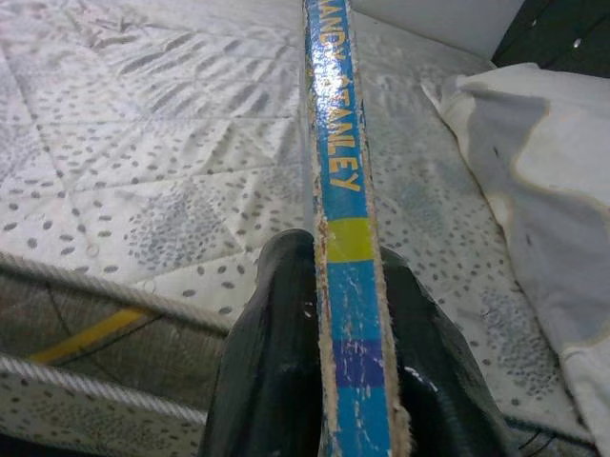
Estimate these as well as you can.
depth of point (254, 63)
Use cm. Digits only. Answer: 63.4
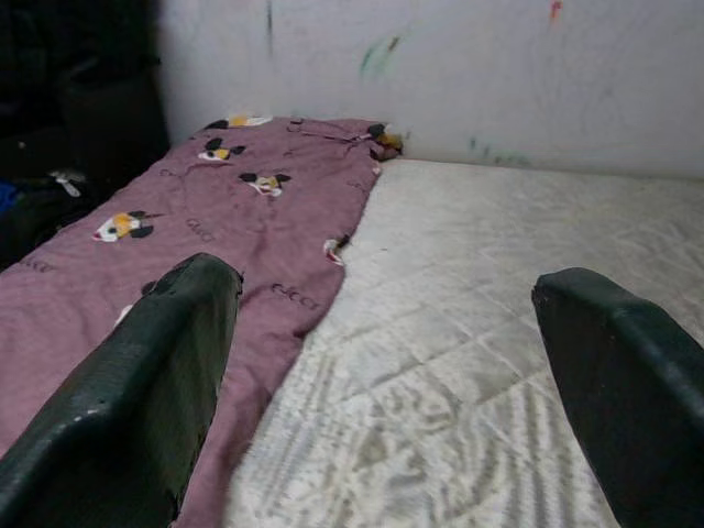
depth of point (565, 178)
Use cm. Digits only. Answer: 116.2
